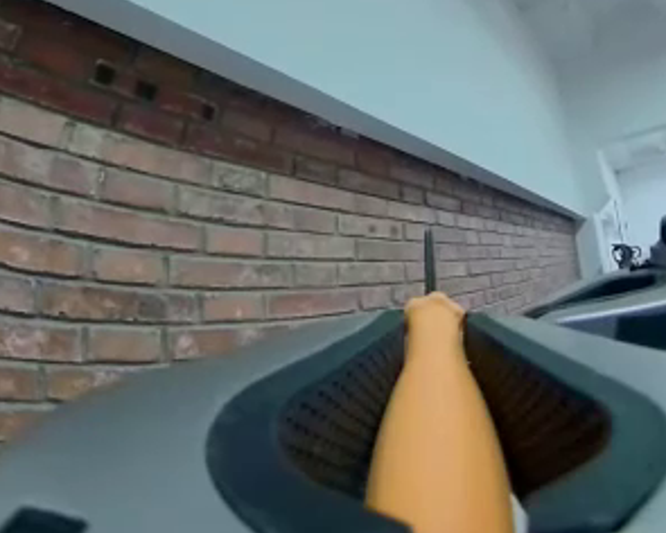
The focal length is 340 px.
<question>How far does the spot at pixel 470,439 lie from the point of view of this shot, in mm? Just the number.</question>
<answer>84</answer>
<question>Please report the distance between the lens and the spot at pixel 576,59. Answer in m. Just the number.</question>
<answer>2.269</answer>
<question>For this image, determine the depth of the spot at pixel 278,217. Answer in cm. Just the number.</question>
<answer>72.6</answer>
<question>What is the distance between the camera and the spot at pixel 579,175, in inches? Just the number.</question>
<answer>94.3</answer>
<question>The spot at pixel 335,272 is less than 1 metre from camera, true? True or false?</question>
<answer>True</answer>
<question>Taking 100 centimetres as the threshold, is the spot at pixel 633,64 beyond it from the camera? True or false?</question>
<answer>True</answer>
